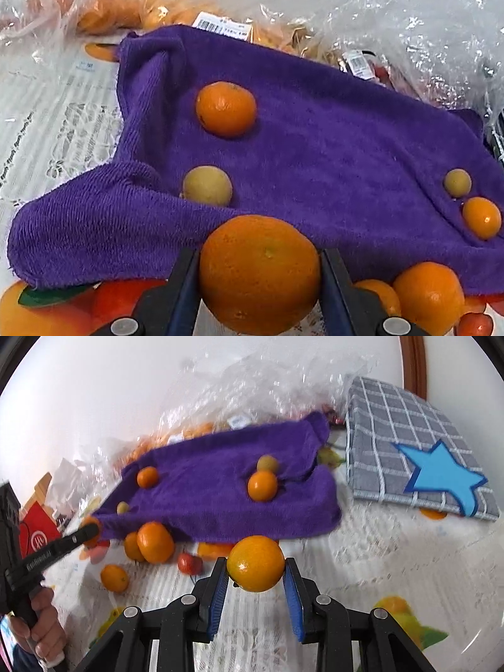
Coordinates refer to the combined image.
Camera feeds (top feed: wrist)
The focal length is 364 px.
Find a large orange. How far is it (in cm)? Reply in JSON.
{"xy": [258, 276], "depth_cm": 9.9}
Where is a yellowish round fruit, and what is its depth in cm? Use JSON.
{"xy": [207, 185], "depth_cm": 18.1}
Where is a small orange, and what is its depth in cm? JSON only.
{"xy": [225, 108], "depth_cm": 23.2}
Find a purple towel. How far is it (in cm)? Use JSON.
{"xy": [324, 157], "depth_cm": 27.1}
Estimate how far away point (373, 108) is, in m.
0.35
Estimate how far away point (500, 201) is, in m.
0.29
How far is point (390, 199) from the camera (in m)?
0.26
